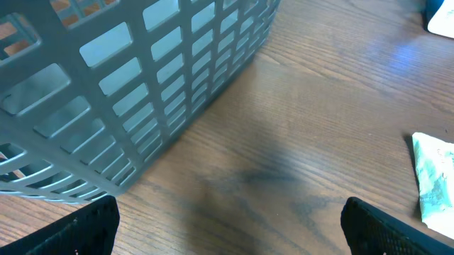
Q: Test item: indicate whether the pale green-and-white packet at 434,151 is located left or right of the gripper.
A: right
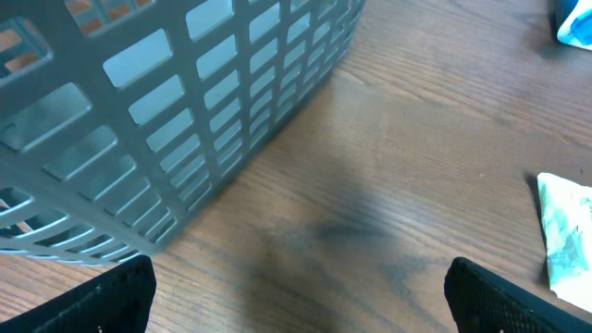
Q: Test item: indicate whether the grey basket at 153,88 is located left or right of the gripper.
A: left
